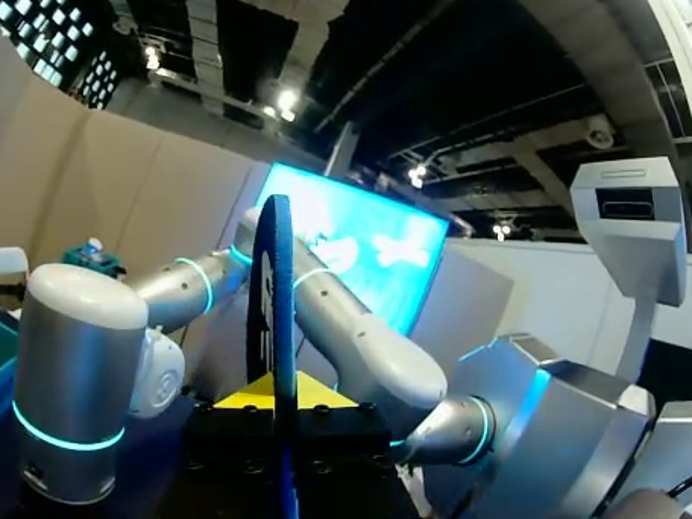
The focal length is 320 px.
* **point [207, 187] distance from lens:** 7.0 ft.
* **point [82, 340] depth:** 0.4 ft.
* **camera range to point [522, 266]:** 8.5 ft.
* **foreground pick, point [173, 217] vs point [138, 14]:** Point [173, 217].
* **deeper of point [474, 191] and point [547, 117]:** Point [474, 191].
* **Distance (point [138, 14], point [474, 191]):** 28.3 ft.
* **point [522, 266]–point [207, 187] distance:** 8.9 ft.
